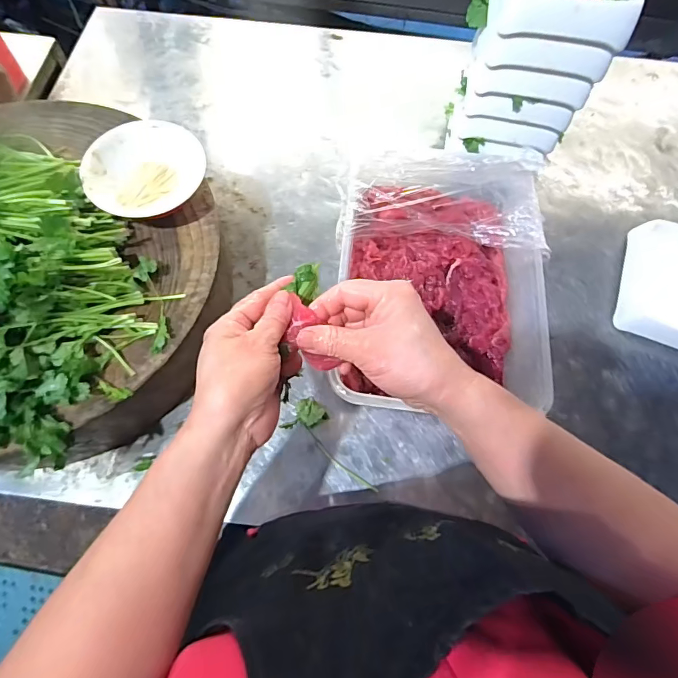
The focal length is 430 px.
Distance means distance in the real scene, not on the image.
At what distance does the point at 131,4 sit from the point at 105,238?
3.829 ft

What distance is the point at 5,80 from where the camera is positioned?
530 mm

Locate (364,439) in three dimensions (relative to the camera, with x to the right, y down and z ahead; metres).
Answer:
(0.028, 0.112, 0.498)

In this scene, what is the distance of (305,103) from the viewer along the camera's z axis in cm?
66.4

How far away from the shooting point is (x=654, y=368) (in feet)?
1.74

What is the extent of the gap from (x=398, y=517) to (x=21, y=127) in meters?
0.58

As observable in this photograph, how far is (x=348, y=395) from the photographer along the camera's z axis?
409mm

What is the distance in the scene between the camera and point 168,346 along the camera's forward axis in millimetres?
406

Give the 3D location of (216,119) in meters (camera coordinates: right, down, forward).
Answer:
(-0.193, -0.347, 0.640)

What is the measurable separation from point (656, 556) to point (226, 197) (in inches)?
22.65

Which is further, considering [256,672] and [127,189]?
[127,189]

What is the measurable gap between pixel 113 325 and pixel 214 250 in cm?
12.4

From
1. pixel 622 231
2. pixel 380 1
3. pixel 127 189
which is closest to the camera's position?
pixel 127 189

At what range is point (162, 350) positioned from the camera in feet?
1.33

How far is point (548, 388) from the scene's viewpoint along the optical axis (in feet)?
1.37

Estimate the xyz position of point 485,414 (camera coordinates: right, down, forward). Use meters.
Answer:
(0.095, 0.047, 0.287)

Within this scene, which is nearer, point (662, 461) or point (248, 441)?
point (248, 441)

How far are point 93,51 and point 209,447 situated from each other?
2.478 feet

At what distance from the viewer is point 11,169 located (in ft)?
1.34

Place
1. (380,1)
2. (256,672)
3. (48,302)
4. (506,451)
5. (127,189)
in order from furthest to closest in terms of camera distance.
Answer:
(380,1) > (127,189) > (48,302) > (506,451) > (256,672)

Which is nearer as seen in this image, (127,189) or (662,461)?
(127,189)

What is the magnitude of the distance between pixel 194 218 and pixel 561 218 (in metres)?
0.49

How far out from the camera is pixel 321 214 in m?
0.59
